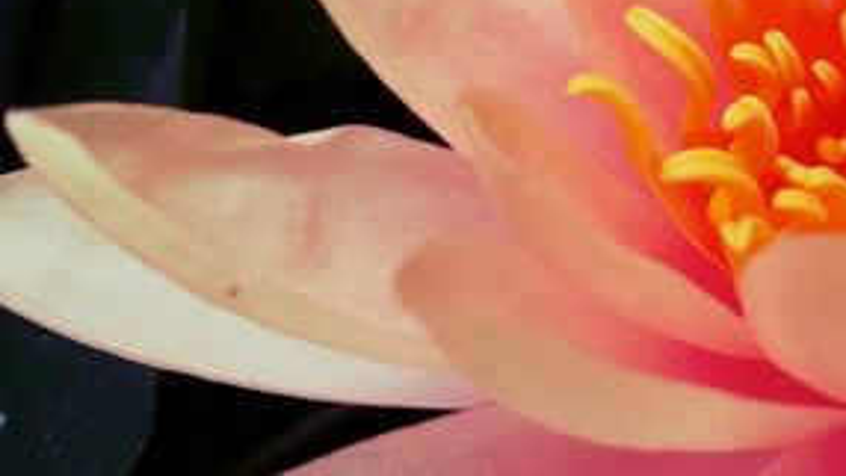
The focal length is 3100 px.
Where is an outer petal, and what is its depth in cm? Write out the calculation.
Location: (584, 371)
Opposite edges: (400, 282), (832, 430)
Size in pixels = √((832 - 400)² + (430 - 282)²) = 457 px
Real size ≈ 2.8 cm
Distance = focal length × real size / size in pixels = 3100 × 2.8 / 457 = 19.0 cm
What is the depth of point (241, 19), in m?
0.30
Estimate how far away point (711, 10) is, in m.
0.23
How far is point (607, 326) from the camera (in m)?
0.22
